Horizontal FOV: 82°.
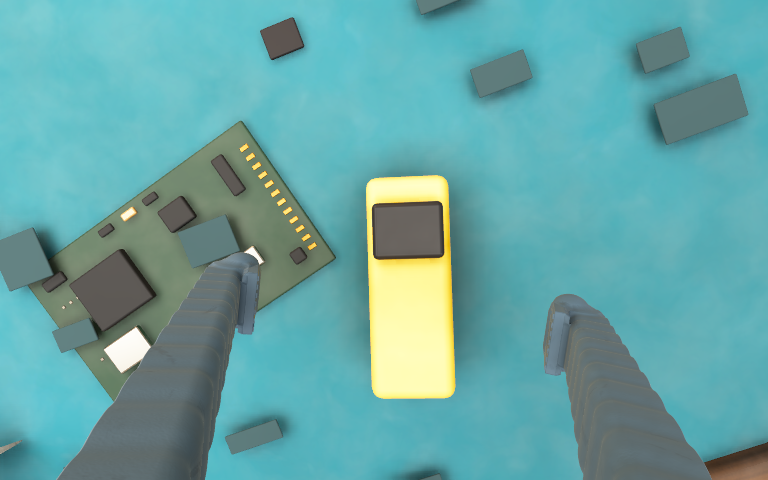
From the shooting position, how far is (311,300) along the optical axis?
380 mm

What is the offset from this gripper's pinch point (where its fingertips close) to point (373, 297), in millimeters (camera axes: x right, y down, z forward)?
(-19, -5, 14)

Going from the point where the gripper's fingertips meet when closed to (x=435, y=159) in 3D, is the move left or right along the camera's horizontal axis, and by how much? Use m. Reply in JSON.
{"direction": "right", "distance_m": 0.031}

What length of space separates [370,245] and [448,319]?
7.6cm

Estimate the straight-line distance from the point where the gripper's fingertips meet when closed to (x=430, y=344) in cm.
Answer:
3.6

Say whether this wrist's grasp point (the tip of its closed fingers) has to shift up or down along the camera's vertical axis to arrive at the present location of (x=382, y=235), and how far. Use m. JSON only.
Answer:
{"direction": "up", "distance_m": 0.049}

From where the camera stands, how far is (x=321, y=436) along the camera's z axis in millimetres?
391

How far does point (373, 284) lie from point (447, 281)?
5.2 cm

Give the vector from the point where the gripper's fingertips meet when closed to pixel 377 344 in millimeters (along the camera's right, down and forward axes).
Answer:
(-16, 29, 12)

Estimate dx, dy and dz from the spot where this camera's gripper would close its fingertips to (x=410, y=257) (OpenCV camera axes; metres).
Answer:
(0.007, -0.033, 0.005)

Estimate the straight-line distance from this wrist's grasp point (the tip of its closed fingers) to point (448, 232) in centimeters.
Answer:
6.3

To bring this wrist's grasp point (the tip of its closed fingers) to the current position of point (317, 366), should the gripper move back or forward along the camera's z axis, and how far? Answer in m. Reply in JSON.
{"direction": "forward", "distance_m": 0.086}

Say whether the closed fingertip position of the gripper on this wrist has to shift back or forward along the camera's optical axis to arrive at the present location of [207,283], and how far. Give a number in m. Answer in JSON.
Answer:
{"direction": "back", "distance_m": 0.072}

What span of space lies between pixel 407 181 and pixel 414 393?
150 mm

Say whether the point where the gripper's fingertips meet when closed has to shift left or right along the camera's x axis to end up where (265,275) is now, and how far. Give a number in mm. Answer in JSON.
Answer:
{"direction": "left", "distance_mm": 113}

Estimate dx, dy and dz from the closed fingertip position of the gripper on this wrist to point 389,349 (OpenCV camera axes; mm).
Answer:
(-8, 32, 11)

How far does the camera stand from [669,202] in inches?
14.21

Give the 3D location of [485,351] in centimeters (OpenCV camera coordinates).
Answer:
(8.7, 9.6, 37.8)

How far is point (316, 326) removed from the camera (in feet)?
1.25

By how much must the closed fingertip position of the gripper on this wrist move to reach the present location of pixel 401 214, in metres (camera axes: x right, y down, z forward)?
(0.000, -0.063, 0.005)
